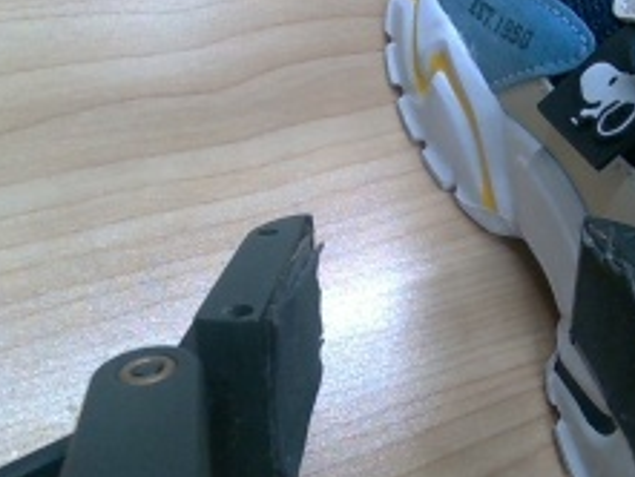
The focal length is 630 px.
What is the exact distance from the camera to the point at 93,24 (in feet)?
0.54

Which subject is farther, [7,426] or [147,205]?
[147,205]

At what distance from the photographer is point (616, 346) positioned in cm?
8.3

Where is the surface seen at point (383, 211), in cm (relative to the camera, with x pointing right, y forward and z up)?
(1.6, 15.2, 0.7)

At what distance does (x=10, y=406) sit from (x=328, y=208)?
0.07 metres

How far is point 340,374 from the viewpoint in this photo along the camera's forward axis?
5.05 inches

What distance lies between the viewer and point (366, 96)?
0.17m

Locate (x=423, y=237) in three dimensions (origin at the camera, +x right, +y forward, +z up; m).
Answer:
(0.026, 0.150, 0.000)

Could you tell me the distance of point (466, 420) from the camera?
0.13 metres

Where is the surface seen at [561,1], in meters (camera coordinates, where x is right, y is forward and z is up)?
(0.051, 0.127, 0.050)

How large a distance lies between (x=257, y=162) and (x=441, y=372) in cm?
6.5

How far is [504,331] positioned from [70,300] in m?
0.09

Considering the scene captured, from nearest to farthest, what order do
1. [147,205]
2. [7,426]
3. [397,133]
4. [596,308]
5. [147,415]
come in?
[147,415], [596,308], [7,426], [147,205], [397,133]

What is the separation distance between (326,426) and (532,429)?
0.05 meters

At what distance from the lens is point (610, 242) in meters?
0.09

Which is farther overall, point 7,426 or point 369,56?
point 369,56

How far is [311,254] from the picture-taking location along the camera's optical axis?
9.9 centimetres

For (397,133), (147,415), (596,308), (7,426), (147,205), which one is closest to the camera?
(147,415)

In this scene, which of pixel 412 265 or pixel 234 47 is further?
pixel 234 47

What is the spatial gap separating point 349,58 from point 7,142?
86 mm

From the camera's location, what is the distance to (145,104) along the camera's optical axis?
154mm

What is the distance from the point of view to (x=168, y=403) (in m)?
0.07

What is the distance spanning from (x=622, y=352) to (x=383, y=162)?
0.294 ft
